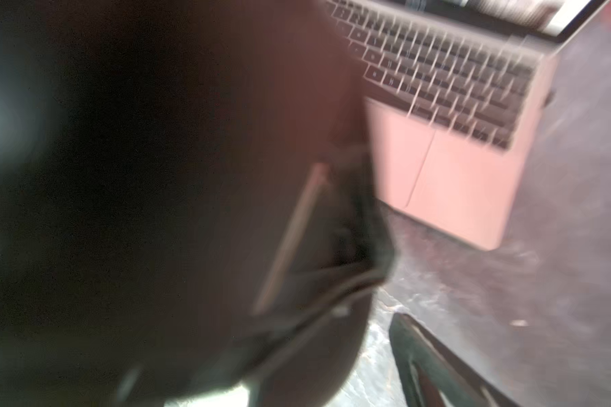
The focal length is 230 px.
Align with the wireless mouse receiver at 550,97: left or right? right
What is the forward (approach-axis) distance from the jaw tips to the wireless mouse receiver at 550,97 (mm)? 203 mm
